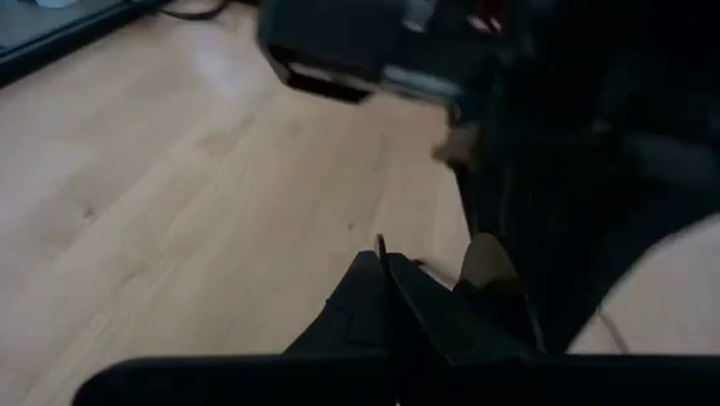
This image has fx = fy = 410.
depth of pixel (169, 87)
Around 39 cm.
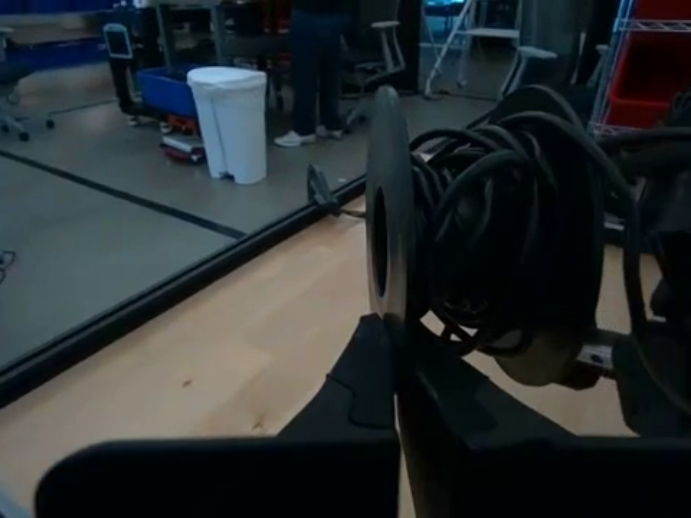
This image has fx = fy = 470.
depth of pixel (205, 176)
Around 301 cm.
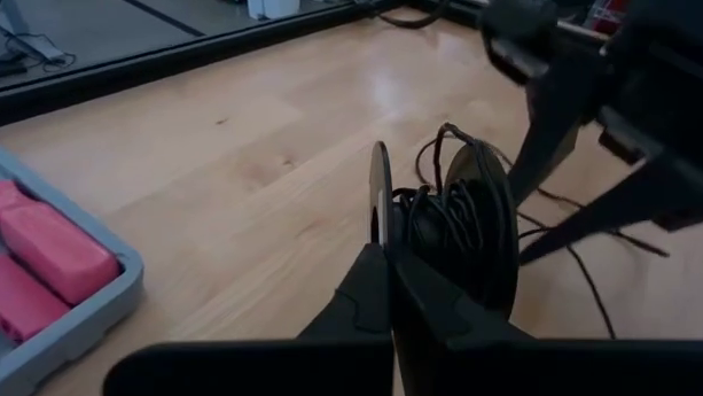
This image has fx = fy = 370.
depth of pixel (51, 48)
Around 196 cm.
